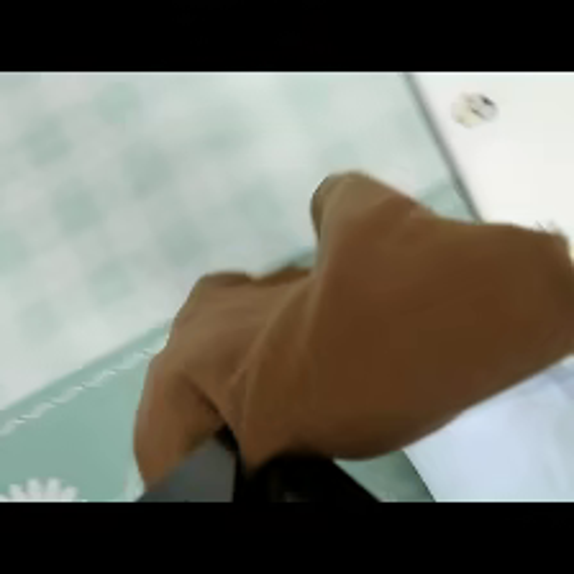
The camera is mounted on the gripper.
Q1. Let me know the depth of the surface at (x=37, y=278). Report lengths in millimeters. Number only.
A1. 593

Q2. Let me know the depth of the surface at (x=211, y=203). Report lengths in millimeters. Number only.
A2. 577

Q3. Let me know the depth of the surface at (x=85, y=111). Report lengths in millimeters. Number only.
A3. 593

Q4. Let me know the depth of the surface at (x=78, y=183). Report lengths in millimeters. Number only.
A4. 589

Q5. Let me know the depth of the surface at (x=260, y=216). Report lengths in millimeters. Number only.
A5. 571

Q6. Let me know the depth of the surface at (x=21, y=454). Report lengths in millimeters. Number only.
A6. 597

